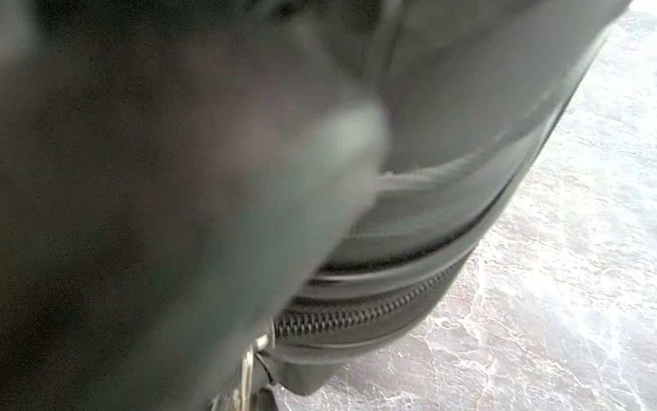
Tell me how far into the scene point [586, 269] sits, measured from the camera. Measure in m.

About 0.273 metres

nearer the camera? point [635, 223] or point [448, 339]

Point [448, 339]

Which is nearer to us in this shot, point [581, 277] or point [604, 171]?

Point [581, 277]

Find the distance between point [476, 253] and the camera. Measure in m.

About 0.264 metres

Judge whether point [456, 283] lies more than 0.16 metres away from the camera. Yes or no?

Yes

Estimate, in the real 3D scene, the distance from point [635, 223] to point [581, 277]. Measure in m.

About 0.065 metres

